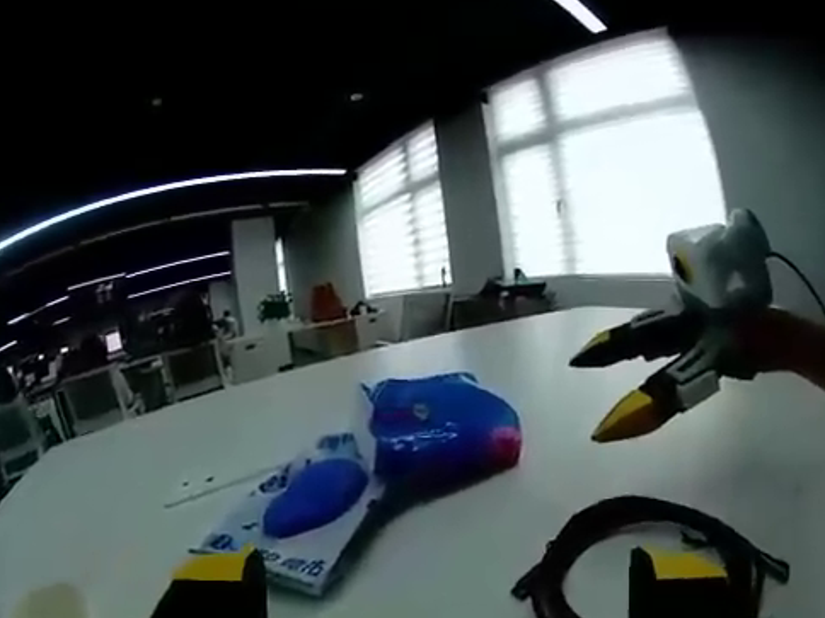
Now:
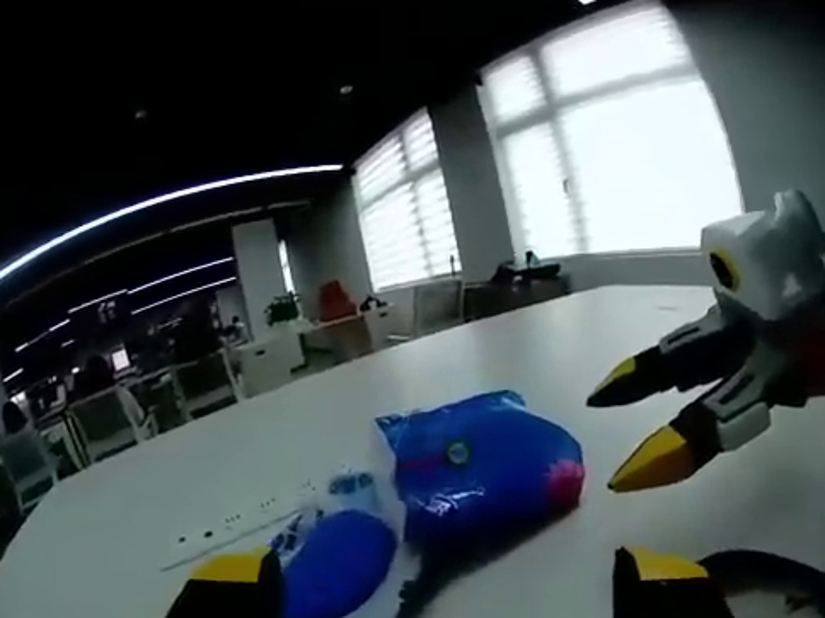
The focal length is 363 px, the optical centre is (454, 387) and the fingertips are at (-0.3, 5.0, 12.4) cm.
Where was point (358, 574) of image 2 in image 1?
[335, 500]
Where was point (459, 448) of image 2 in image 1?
[422, 408]
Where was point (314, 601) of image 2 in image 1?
[297, 517]
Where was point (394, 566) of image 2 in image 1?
[364, 493]
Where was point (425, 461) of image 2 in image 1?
[396, 414]
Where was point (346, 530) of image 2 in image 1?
[329, 472]
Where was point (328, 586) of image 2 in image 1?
[309, 508]
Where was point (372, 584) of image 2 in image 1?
[345, 506]
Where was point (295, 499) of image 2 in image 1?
[286, 457]
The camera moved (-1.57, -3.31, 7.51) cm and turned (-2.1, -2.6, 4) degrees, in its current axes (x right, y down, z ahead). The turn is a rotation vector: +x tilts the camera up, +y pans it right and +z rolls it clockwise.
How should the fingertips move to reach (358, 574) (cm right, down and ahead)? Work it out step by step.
Match in image 1: (335, 500)
Lens distortion: too large to triangulate
Depth by eye ≈ 19.5 cm
Right of the camera ≈ -5.9 cm
Down from the camera ≈ 11.4 cm
Offset = (right, down, depth) - fingertips = (-5.9, 11.4, 19.5) - (-0.3, 5.0, 12.4) = (-5.6, 6.4, 7.1) cm
If I closed now, would that point be between the fingertips? no
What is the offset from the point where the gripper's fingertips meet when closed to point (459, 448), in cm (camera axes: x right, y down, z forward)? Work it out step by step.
Match in image 1: (422, 408)
Lens distortion: small
Corrected for the turn = (422, 408) rotated by (2.1, 2.6, -4) degrees = (440, 396)
Parallax in y = 396 - 448 = -52 px
Pixels from centre = 396 - 387 = 9 px
Depth = (focal length * move down - pixels from centre * move ahead) / parallax = (363 * (-3.31) - 9 * 7.51) / (-52) = (-1201.53 - 67.59) / (-52) = -1269.12 / (-52) = 24.4 cm
Right of the camera = (x - centre x) * depth / focal length = (459 - 454) * 24.4 / 363 = 0.3 cm
Down from the camera = (y - centre y) * depth / focal length = (448 - 387) * 24.4 / 363 = 4.1 cm
Offset = (right, down, depth) - fingertips = (0.3, 4.1, 24.4) - (-0.3, 5.0, 12.4) = (0.6, -0.9, 12.0) cm
If I closed now, would that point be between the fingertips? no
